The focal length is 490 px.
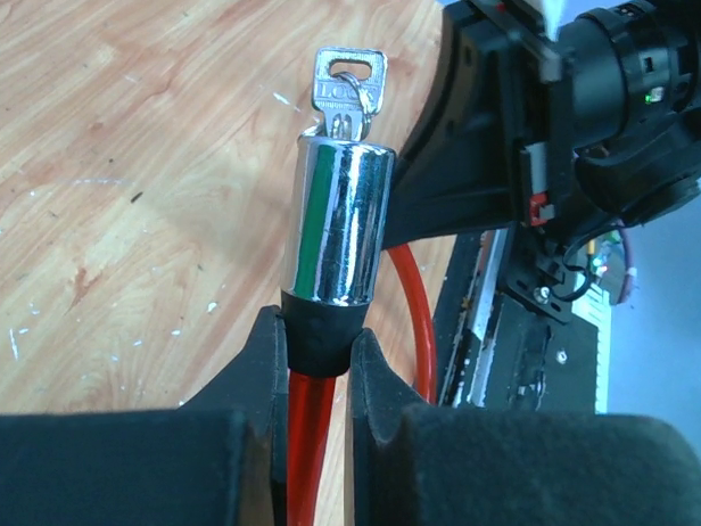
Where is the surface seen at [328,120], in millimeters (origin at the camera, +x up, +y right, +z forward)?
(36, -6, 123)

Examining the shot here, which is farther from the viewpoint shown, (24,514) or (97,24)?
(97,24)

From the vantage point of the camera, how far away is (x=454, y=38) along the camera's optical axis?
0.22m

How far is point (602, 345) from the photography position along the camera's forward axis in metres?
0.42

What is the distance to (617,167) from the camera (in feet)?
1.18

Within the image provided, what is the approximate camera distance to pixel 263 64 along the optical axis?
40.4 centimetres

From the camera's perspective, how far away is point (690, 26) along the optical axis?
211 millimetres

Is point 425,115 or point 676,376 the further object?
point 676,376

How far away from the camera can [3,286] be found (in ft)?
0.80

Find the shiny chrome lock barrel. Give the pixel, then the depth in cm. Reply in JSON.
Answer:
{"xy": [341, 221], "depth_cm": 11.7}

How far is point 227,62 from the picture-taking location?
0.39 meters

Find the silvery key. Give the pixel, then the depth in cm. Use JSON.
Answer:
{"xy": [348, 90], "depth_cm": 12.4}

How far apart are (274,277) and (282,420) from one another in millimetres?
243

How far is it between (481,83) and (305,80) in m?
0.24

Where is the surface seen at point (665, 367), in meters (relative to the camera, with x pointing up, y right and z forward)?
(-0.093, 0.281, 0.447)

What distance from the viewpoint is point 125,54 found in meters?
0.35

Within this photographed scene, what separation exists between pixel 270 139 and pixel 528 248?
0.23 meters

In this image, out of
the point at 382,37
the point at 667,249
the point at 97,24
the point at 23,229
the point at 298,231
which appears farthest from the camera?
the point at 667,249

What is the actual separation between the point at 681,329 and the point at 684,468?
0.54m
